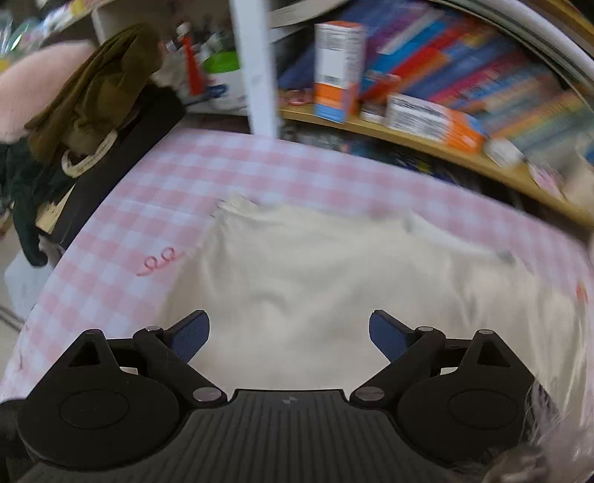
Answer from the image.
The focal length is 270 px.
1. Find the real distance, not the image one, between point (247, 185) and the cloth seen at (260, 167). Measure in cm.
3.5 cm
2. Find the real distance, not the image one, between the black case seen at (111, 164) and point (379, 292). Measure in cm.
42.1 cm
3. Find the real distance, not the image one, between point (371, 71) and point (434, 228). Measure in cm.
25.4 cm
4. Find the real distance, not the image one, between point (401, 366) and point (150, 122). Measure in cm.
50.6 cm
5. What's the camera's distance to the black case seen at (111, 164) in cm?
36.4 cm
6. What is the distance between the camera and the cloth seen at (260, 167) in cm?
34.7 cm
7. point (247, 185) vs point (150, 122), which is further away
Point (150, 122)
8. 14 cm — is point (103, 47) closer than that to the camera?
No
